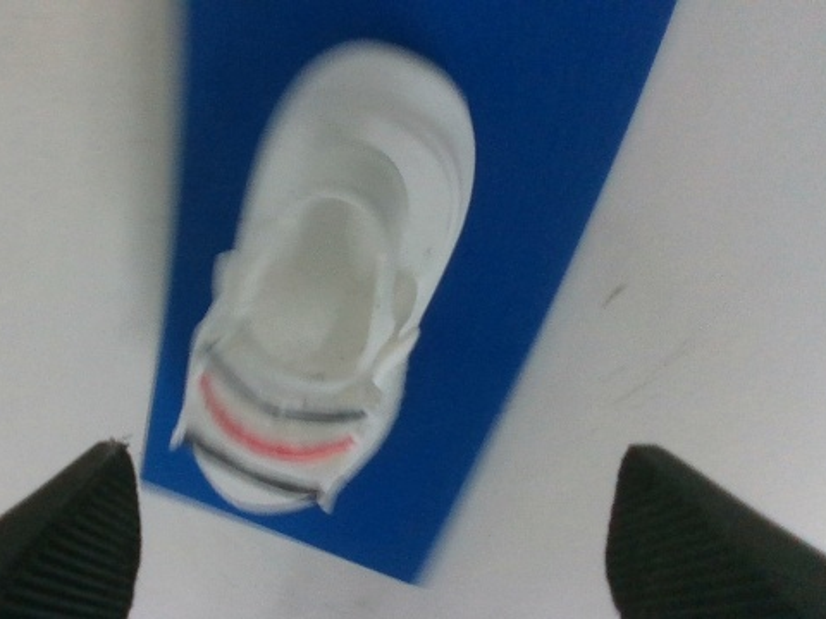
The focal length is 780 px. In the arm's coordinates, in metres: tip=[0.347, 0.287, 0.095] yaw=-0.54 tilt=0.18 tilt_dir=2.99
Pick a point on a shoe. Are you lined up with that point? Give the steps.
Shoe: at (334, 294)
Spot straight below the gripper: (401, 322)
Error right in the image ~ -0.017 m
Error up in the image ~ 0.006 m
Image right, in the arm's axes = (cos(yaw), sin(yaw)) = (cos(-0.54), sin(-0.54)) = (0.858, -0.514)
Image up, in the arm's axes = (-sin(yaw), cos(yaw)) = (0.514, 0.858)
Move = error right * image right + error up * image up = -0.017 * (0.858, -0.514) + 0.006 * (0.514, 0.858) = (-0.012, 0.014) m
Target = tip + move = (0.347, 0.287) + (-0.012, 0.014) = (0.335, 0.301) m
Length of the move = sqrt((-0.012)**2 + 0.014**2) = 0.018 m
Lined up (within 0.02 m)? 0.018 < 0.02, so yes
